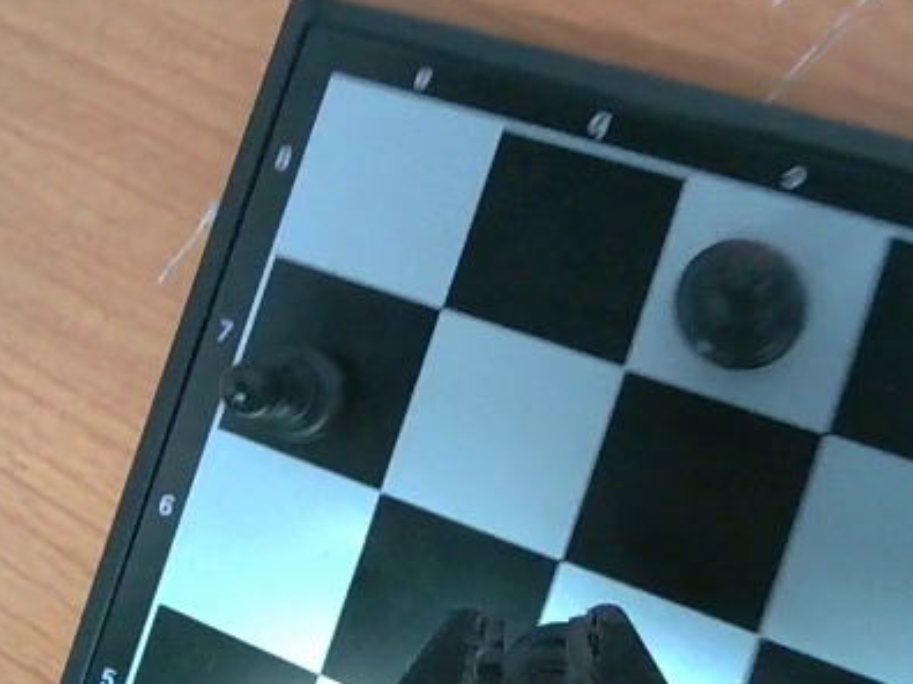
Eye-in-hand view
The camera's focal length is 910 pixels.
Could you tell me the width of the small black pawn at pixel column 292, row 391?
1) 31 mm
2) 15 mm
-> 2
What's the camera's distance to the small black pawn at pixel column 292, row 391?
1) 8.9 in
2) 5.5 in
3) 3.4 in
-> 2
